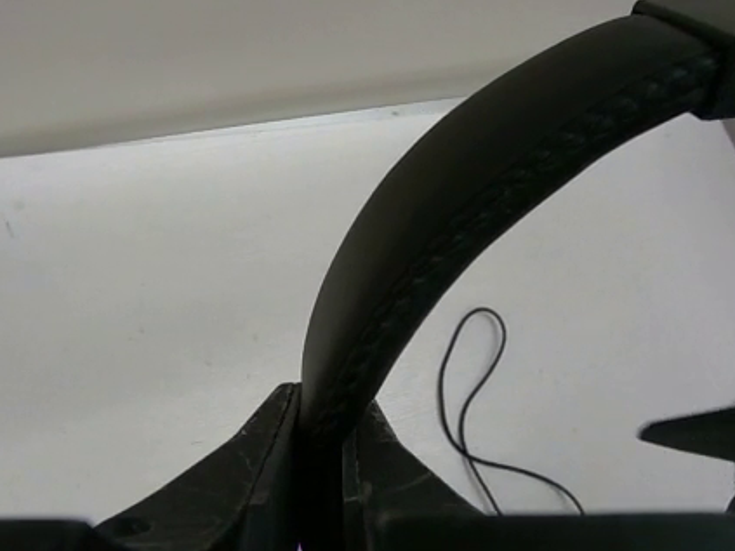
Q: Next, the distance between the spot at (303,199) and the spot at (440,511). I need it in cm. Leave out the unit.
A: 56.7
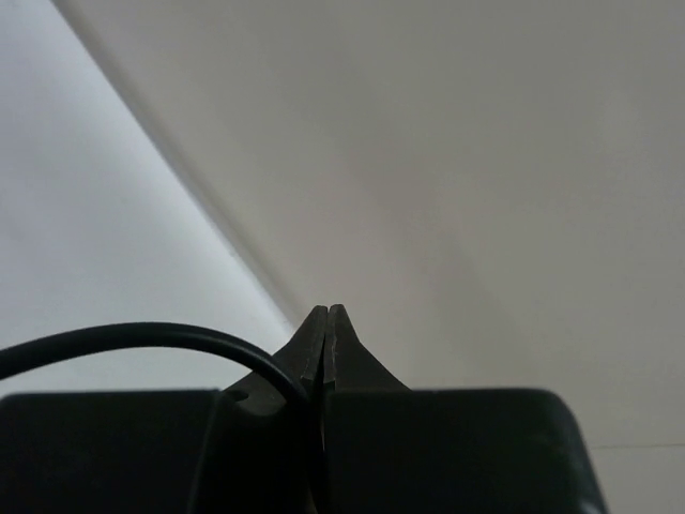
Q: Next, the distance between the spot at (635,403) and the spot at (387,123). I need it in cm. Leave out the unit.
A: 42.7
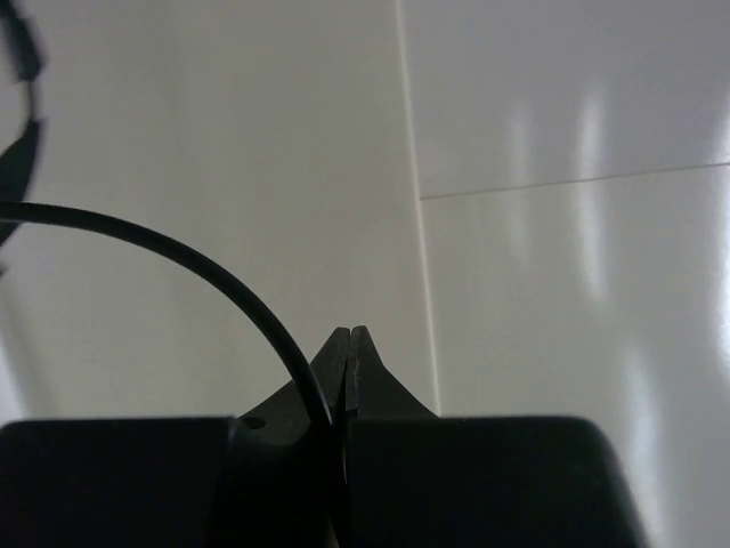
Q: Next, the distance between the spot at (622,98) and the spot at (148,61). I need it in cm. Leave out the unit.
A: 52.2
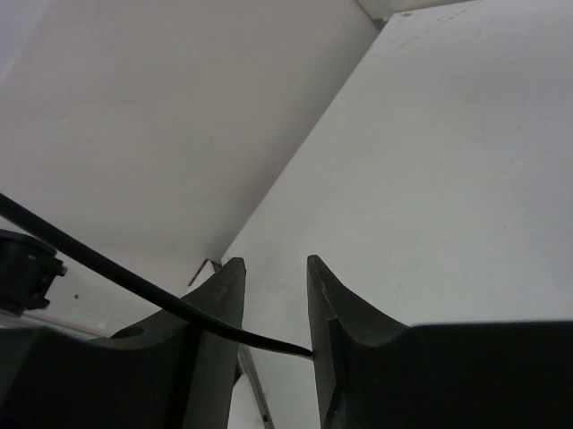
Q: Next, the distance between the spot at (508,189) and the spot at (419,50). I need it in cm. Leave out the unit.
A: 37.0
